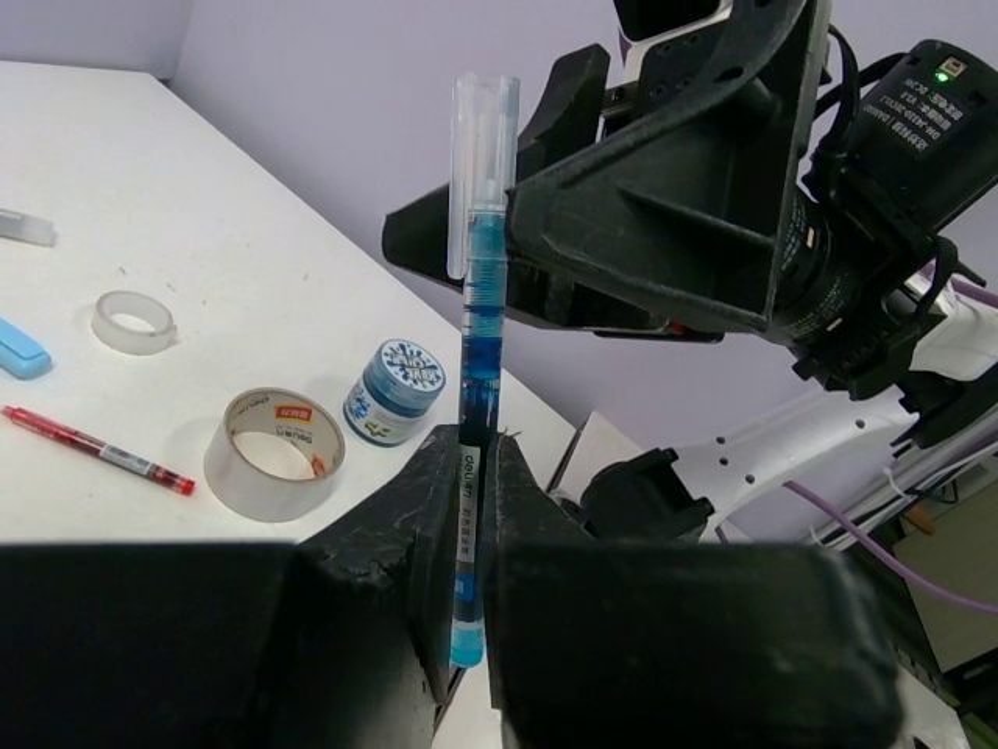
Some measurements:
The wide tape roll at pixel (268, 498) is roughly 8 cm across.
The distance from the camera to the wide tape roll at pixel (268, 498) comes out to 40 cm.
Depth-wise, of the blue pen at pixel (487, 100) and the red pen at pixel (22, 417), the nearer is the blue pen.
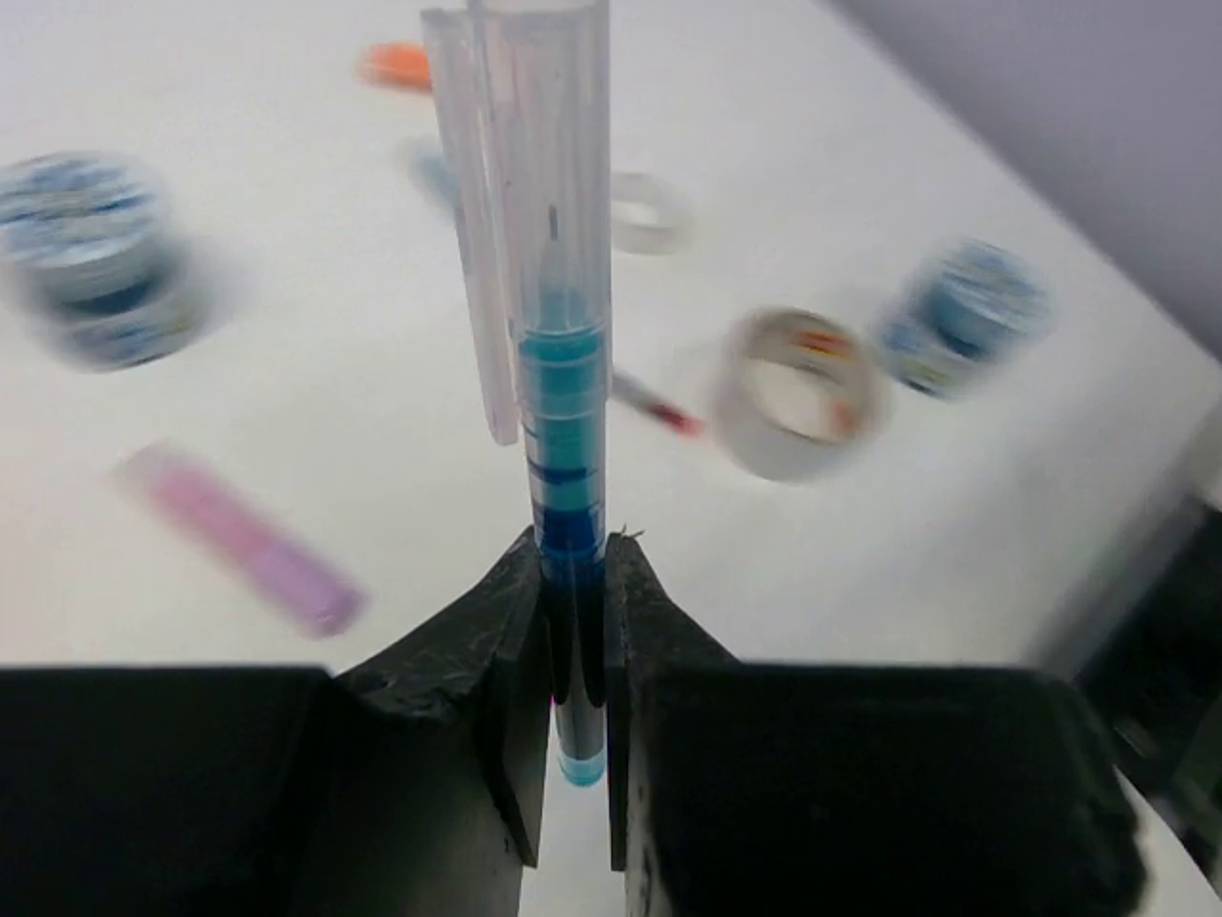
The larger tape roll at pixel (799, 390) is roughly 9 cm across.
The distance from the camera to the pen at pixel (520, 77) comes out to 8 cm.
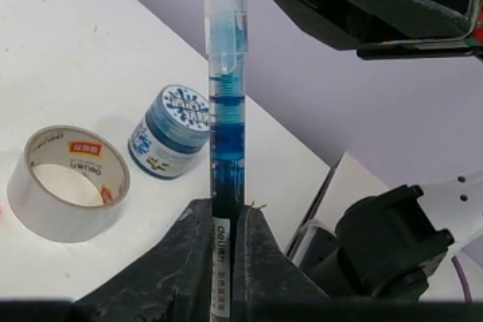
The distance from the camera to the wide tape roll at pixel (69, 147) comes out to 45 cm.
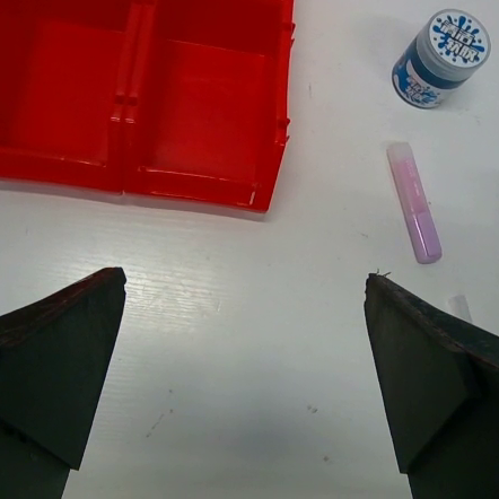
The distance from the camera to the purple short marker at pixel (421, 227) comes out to 41 cm.
